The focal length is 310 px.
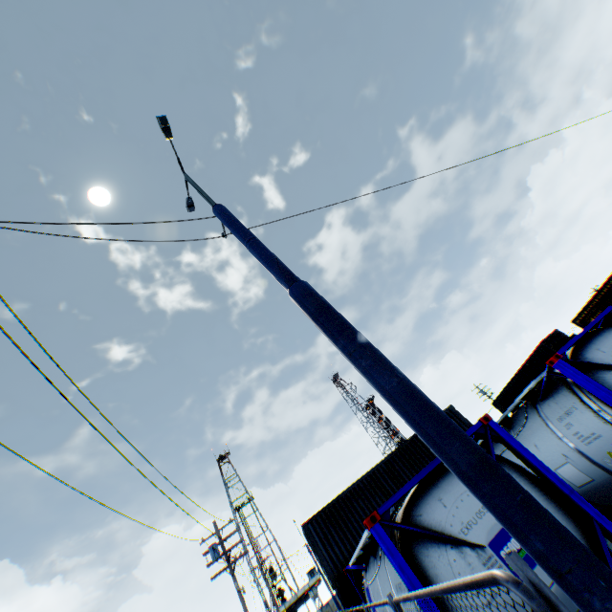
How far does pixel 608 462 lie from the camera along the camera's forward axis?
6434mm

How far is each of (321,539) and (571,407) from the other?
47.9ft

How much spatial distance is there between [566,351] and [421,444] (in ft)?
47.0

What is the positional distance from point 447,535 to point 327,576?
1558 cm

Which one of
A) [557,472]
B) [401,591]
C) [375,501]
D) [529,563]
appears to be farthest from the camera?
[375,501]

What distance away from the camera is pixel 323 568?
15812 millimetres

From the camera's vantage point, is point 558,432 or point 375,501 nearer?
point 558,432

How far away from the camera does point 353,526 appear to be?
16375 millimetres

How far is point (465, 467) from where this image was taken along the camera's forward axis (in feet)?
7.47

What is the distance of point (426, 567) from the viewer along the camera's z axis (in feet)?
14.2

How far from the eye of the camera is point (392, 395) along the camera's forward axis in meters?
2.72

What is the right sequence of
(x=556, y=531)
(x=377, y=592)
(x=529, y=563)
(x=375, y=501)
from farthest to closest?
1. (x=375, y=501)
2. (x=377, y=592)
3. (x=529, y=563)
4. (x=556, y=531)

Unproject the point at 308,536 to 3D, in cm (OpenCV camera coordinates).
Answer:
(13, 1213, 1608)

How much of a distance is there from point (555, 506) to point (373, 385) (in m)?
4.41

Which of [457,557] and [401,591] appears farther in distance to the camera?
[401,591]

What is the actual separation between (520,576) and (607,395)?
260 inches

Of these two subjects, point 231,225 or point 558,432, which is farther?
point 558,432

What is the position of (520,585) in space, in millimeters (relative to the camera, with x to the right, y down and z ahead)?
(1020, 1329, 1454)

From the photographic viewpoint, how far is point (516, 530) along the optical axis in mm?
2033

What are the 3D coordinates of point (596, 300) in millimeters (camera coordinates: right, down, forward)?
(28675, -520, 30234)

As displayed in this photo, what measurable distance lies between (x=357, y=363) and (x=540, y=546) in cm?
175

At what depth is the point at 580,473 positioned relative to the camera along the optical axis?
7.08m

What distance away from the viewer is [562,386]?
6.83m
